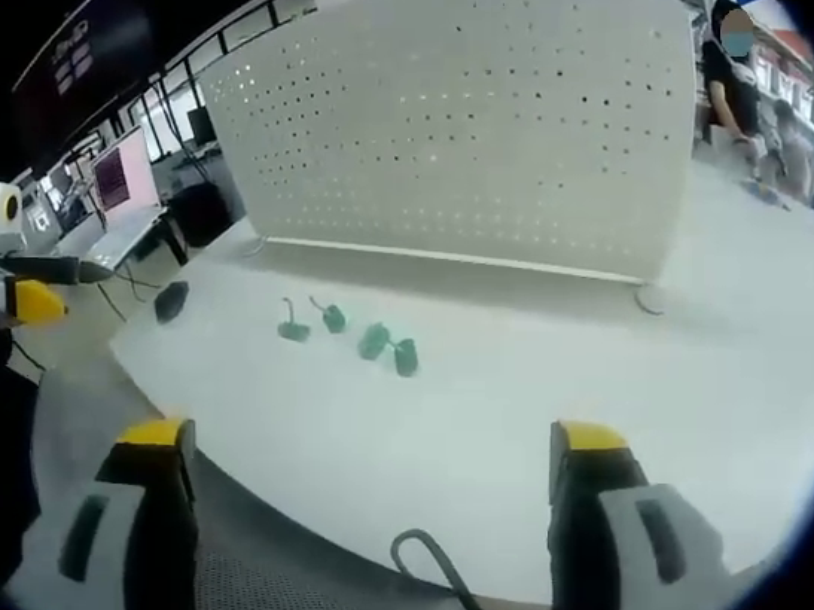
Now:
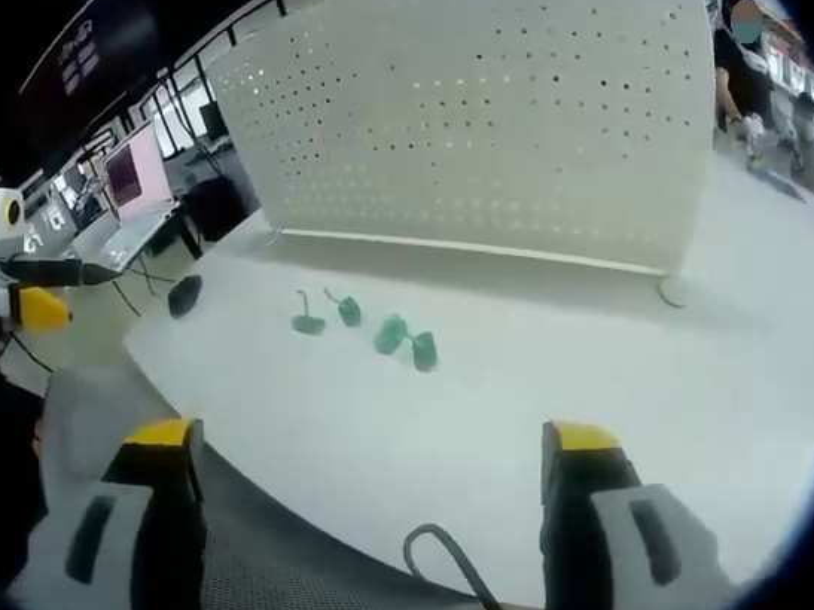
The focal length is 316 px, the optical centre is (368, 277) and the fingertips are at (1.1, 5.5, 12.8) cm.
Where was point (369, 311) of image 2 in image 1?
[353, 319]
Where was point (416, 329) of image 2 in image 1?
[398, 336]
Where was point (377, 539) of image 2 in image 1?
[365, 542]
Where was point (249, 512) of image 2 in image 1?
[239, 518]
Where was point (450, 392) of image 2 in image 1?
[432, 399]
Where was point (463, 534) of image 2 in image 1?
[448, 539]
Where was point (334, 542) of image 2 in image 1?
[325, 543]
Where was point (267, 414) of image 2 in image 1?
[254, 419]
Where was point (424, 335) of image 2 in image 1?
[406, 342]
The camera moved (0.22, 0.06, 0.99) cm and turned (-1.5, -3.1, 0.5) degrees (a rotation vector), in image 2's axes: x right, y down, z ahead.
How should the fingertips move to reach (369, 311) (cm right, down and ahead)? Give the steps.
Match in image 1: (353, 319)
Lens distortion: small
Without the rotation = (353, 319) rotated by (1.5, 3.1, -0.5) degrees = (370, 311)
Shift in x = 370 - 369 = 1 px, too small to triangulate
Depth ≈ 38.5 cm
Right of the camera = (x - centre x) * depth / focal length = (369 - 368) * 38.5 / 316 = 0.1 cm
Down from the camera = (y - centre y) * depth / focal length = (311 - 277) * 38.5 / 316 = 4.1 cm
From the fingertips = (right, down, depth) - fingertips = (0.1, 4.1, 38.5) - (1.1, 5.5, 12.8) = (-1.0, -1.4, 25.7) cm
Between the fingers? no
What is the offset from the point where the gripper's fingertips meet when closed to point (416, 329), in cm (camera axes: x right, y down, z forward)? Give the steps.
Match in image 1: (398, 336)
Lens distortion: small
Without the rotation = (398, 336) rotated by (1.5, 3.1, -0.5) degrees = (416, 328)
Shift in y = 328 - 329 = -1 px, too small to triangulate
Depth ≈ 34.3 cm
Right of the camera ≈ 5.3 cm
Down from the camera ≈ 5.8 cm
From the fingertips = (right, down, depth) - fingertips = (5.3, 5.8, 34.3) - (1.1, 5.5, 12.8) = (4.2, 0.3, 21.5) cm
Between the fingers? no
